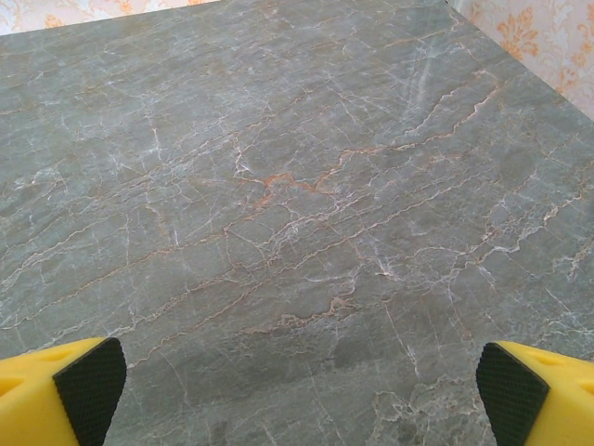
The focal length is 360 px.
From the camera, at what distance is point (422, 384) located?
0.460 ft

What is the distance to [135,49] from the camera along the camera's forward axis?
313 mm

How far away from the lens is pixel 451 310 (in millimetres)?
158

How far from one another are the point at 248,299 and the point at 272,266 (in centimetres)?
2.0

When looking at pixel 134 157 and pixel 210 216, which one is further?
pixel 134 157

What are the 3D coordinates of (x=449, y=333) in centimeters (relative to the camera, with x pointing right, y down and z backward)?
(6.3, 4.8, -15.2)

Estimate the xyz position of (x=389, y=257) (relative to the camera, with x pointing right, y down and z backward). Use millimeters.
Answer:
(43, 18, -175)

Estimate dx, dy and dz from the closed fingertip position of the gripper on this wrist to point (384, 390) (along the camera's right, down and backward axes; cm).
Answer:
(3.2, 3.1, -4.6)

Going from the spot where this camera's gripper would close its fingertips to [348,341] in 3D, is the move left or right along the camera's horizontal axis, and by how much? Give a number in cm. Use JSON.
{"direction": "right", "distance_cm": 2.0}

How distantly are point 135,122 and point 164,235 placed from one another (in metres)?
0.106

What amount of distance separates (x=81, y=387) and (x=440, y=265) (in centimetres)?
14.8

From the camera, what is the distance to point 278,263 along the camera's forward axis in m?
0.176

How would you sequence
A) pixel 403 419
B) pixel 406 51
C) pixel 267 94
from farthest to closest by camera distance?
pixel 406 51 → pixel 267 94 → pixel 403 419

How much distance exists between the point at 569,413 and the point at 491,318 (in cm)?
9.8

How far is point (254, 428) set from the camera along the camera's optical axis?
0.438 ft

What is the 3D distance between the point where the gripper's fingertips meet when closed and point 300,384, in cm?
5.7

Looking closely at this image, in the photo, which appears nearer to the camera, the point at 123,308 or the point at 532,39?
the point at 123,308

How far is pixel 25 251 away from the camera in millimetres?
186

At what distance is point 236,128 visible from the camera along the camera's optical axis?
0.240 metres

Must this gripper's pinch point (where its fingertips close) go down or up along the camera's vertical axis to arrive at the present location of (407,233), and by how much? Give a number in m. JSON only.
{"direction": "up", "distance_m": 0.028}

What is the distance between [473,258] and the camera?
17.3cm

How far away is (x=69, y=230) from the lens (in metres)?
0.193

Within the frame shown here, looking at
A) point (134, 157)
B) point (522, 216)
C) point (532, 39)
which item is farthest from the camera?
point (532, 39)

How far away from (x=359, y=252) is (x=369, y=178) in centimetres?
5.0

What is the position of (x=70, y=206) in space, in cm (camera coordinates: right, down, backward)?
(-13.1, -0.8, -20.4)

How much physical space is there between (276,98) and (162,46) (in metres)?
0.132

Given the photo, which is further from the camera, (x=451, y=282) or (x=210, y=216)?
(x=210, y=216)
